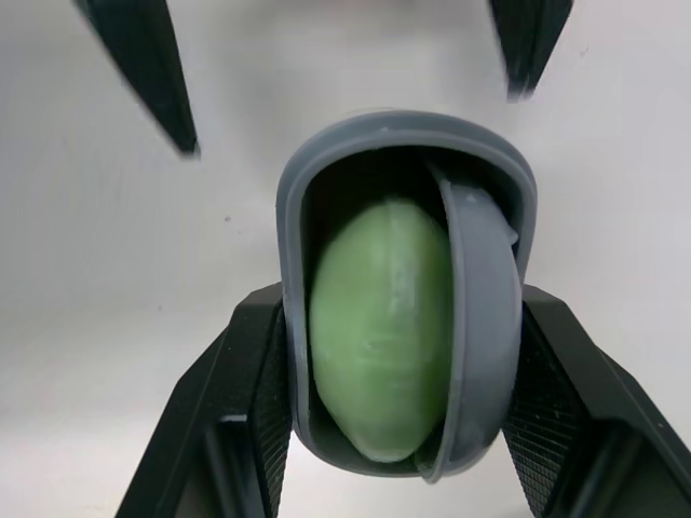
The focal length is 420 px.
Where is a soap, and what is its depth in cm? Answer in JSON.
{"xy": [382, 288], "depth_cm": 5.8}
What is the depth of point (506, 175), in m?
0.072
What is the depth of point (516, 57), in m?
0.084
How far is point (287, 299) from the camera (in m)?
0.068
